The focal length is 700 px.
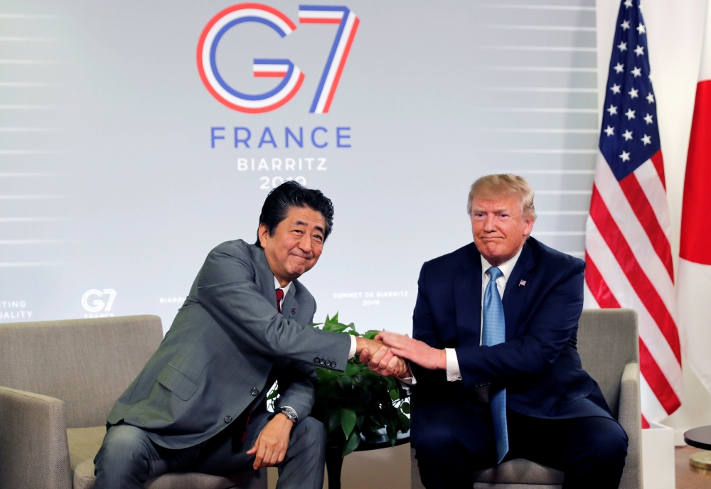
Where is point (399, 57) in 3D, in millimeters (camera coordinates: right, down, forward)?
(263, -1109, 4164)

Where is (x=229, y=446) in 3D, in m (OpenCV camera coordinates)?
(-0.42, 0.68, 2.35)

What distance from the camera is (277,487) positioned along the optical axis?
92.6 inches

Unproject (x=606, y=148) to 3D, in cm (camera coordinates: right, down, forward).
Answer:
(146, -56, 409)

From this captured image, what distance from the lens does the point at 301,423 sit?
2.38m

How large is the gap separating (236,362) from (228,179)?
187 cm

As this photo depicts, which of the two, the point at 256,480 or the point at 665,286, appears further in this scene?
the point at 665,286

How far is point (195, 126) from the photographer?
4.00 metres

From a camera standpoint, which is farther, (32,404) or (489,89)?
(489,89)

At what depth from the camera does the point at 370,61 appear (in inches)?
163

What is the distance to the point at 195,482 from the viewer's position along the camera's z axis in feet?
7.61

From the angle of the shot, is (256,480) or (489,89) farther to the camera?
(489,89)

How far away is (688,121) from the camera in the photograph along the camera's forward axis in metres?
4.34

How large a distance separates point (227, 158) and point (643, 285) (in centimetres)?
251

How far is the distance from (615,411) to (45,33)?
349 centimetres

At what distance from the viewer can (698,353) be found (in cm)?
407

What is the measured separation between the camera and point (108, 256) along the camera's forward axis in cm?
394

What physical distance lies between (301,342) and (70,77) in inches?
96.5

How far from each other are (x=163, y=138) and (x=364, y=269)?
1.37m

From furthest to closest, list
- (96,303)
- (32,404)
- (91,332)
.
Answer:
(96,303) > (91,332) > (32,404)

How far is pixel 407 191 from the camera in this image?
419 centimetres

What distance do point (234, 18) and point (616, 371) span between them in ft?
9.04

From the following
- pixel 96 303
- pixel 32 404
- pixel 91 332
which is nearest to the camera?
pixel 32 404
